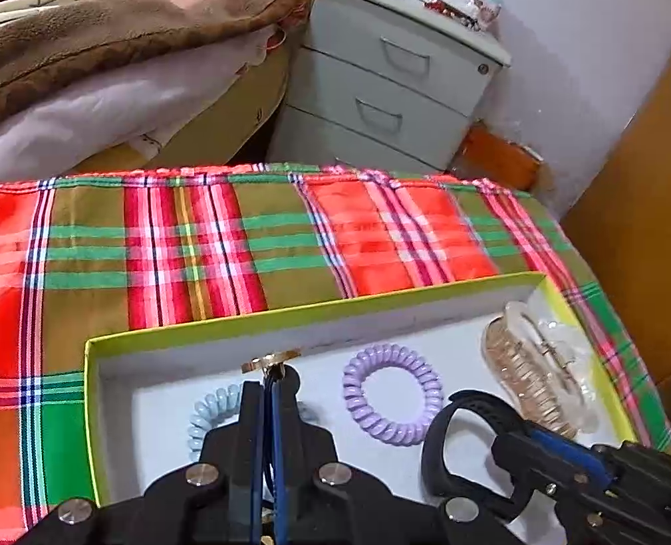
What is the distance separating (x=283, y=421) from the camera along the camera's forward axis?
0.097m

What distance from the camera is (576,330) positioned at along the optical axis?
214mm

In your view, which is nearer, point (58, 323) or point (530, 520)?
point (58, 323)

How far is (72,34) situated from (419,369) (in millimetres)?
452

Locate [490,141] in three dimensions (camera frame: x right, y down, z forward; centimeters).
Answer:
(43.5, -35.5, 102.9)

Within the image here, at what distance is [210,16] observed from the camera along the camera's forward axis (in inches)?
18.31

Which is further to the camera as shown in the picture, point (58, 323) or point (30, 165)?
point (30, 165)

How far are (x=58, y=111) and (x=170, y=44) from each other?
0.529 ft

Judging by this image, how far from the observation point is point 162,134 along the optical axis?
464 millimetres

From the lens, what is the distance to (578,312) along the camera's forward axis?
308mm

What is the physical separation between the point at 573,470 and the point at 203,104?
1.855 feet

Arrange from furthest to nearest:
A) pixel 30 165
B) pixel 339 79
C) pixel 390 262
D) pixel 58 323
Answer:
pixel 339 79 > pixel 30 165 > pixel 390 262 > pixel 58 323

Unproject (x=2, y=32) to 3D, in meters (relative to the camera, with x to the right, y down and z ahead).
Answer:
(-0.305, -0.242, 0.245)

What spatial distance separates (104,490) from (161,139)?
0.459 meters

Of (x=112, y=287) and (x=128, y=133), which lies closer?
(x=112, y=287)

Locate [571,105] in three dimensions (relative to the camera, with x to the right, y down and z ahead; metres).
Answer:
(0.786, -0.533, 1.089)

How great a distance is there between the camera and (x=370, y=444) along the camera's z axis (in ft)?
0.565

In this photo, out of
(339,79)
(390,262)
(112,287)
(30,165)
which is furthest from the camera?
(339,79)

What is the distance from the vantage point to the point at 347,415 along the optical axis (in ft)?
0.583

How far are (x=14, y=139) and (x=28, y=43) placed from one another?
12.1 centimetres

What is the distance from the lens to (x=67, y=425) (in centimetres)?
12.8

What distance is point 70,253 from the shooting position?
0.561 feet

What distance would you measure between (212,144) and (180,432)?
22.18 inches
